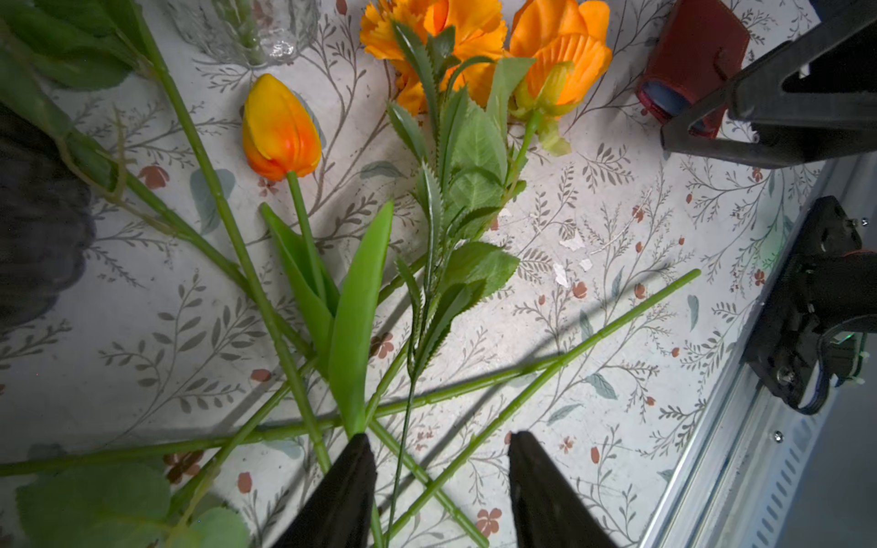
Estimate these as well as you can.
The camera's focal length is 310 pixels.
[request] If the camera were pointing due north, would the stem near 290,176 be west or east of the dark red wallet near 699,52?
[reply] west
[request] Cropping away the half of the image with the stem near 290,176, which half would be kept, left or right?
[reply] right
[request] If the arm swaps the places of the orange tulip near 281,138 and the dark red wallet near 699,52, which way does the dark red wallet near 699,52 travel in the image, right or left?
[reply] left
